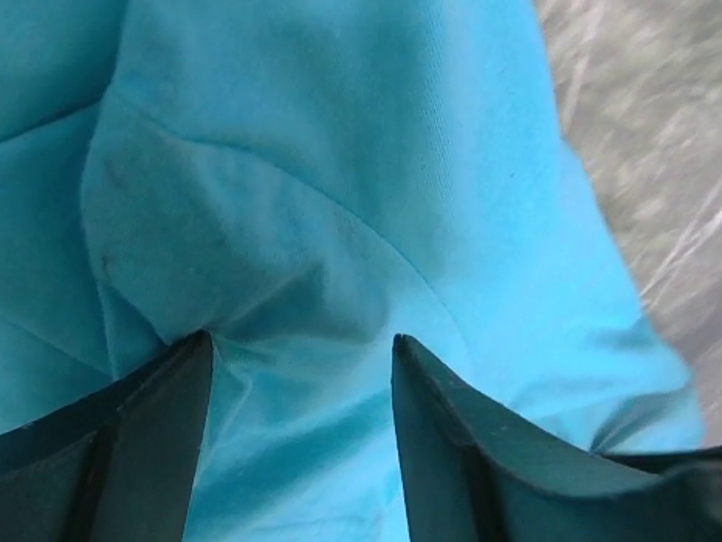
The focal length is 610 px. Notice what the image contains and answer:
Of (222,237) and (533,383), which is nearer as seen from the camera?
(222,237)

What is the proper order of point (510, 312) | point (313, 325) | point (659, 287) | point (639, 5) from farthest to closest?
point (659, 287)
point (510, 312)
point (639, 5)
point (313, 325)

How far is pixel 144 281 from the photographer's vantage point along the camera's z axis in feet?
0.41

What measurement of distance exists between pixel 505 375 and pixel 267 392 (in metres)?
0.12

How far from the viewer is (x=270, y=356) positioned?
0.15 metres

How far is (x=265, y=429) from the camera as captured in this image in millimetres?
167

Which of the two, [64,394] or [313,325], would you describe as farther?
[313,325]

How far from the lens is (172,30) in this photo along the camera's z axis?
0.338 ft

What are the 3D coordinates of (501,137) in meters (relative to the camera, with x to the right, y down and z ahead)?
(0.037, -0.035, 0.162)

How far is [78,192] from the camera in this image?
111mm

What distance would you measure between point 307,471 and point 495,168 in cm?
10.5

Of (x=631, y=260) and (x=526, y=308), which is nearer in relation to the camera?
(x=526, y=308)

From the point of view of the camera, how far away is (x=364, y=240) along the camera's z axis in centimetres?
15.4

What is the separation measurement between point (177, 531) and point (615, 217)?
201mm

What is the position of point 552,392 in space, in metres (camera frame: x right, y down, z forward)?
(0.086, 0.055, 0.278)

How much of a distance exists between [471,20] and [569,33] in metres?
0.05

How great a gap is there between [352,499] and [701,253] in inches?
9.03

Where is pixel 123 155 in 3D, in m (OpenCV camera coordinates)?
(-0.045, -0.022, 0.111)

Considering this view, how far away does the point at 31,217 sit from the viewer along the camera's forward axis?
108 mm

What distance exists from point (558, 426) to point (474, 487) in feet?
0.84

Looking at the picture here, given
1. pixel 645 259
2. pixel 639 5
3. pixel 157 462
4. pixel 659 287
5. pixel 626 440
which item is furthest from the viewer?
pixel 626 440

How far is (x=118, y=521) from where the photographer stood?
0.09 meters

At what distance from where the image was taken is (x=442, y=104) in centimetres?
14.2
